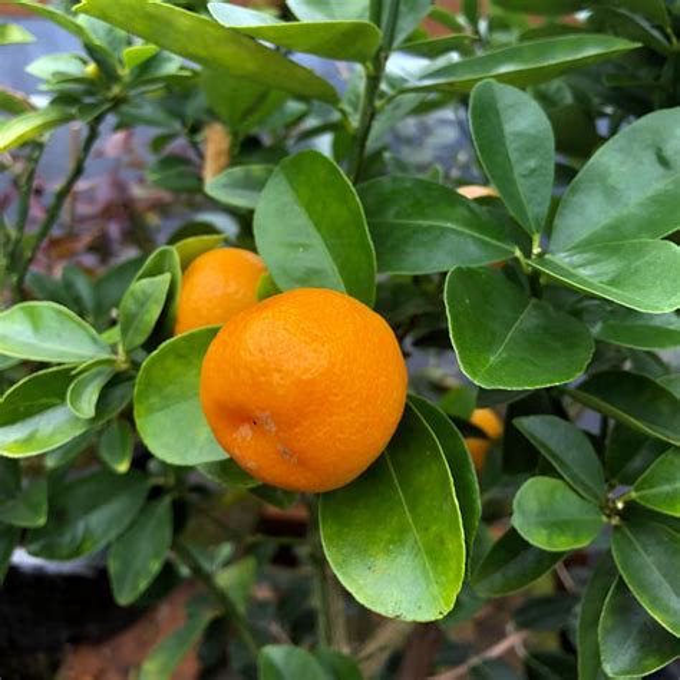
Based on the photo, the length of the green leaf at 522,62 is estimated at 5.4 cm.
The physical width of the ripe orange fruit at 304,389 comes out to 4.0 cm.
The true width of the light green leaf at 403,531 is 2.8 cm.
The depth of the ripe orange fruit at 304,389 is 22.5 cm.
